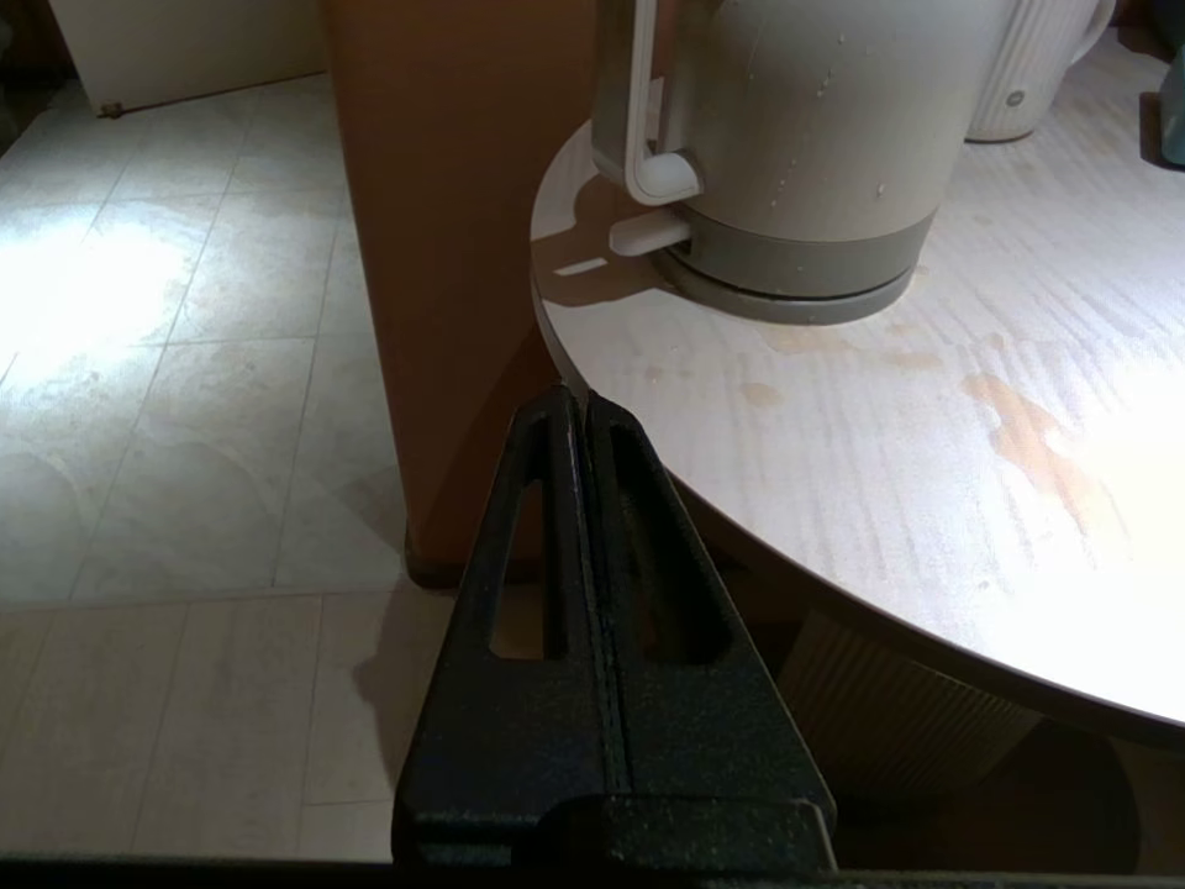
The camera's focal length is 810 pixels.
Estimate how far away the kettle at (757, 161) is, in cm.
36.1
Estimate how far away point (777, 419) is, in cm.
36.1
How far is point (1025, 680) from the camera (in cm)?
27.4
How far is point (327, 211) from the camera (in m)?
2.043
